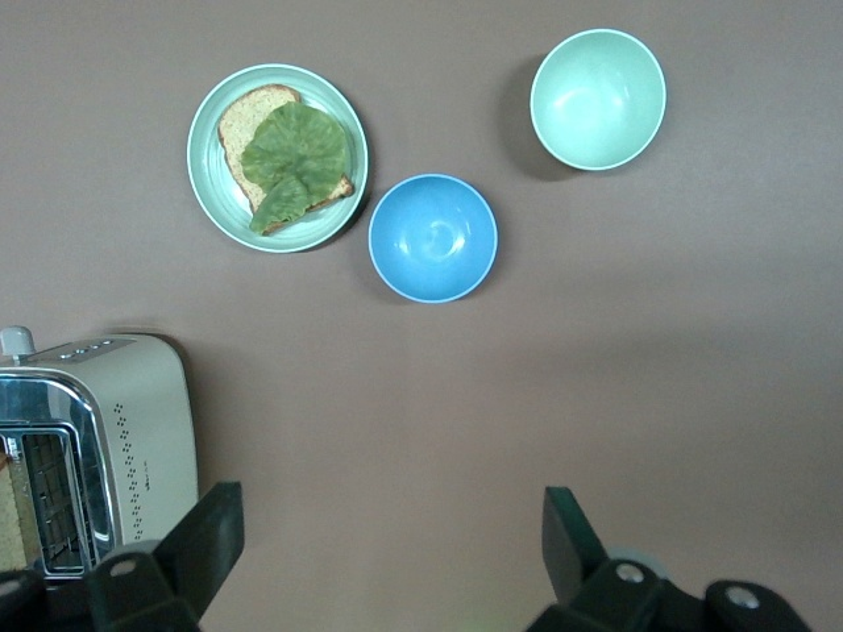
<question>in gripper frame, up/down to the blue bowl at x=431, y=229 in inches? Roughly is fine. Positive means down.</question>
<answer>-5</answer>
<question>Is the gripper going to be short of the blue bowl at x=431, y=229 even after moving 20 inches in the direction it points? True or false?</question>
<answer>false</answer>
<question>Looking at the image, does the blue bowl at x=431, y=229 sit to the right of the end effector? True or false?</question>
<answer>true</answer>
